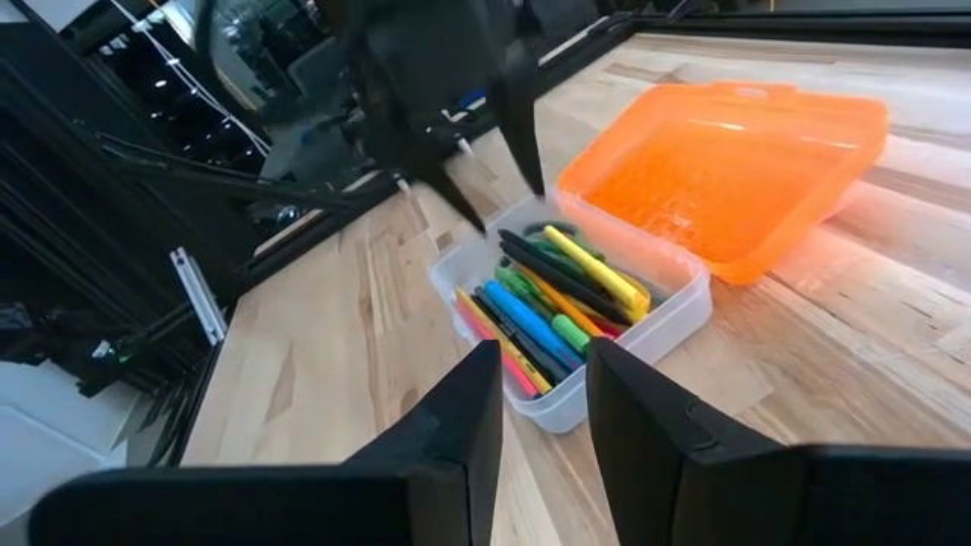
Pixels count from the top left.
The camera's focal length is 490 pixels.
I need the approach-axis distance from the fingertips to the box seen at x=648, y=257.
207 mm or so.
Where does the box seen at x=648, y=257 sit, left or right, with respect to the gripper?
I'd say right.
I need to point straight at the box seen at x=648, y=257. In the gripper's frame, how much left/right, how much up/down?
Shift 88 mm to the right and 46 mm down.
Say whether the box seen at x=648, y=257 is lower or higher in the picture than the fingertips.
The box seen at x=648, y=257 is higher in the picture.
